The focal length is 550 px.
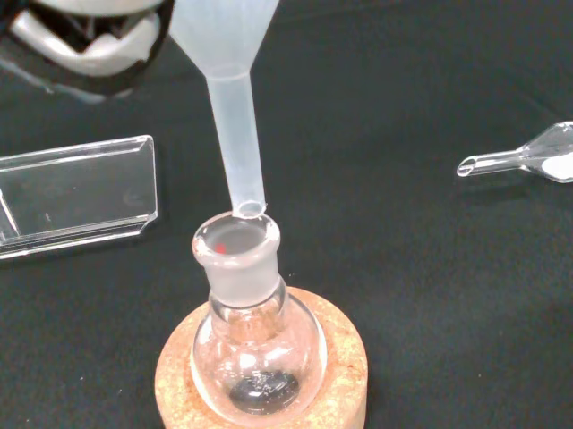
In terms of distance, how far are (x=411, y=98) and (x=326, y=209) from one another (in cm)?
15.2

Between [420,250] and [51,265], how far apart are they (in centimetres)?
19.7

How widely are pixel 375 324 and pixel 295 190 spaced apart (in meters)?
0.113

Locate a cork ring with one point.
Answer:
(348,374)

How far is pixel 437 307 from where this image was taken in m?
0.259

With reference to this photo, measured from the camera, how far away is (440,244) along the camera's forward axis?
29.3cm

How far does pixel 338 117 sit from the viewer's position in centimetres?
40.6

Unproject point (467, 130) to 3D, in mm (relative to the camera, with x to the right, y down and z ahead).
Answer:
(124, -60, 382)

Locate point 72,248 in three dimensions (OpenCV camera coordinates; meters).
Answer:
(-0.120, 0.018, 0.306)

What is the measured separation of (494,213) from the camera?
311 mm

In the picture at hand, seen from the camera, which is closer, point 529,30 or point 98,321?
point 98,321

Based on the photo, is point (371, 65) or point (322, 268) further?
point (371, 65)

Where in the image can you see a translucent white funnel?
(235, 115)

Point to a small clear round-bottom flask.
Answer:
(255,340)

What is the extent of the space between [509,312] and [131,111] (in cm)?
31.1

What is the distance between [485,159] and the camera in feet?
1.051

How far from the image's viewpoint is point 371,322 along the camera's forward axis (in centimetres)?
25.4

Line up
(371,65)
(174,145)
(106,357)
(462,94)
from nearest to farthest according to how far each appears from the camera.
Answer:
(106,357) < (174,145) < (462,94) < (371,65)

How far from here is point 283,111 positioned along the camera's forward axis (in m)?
0.417

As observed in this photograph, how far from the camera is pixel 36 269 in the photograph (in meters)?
0.294
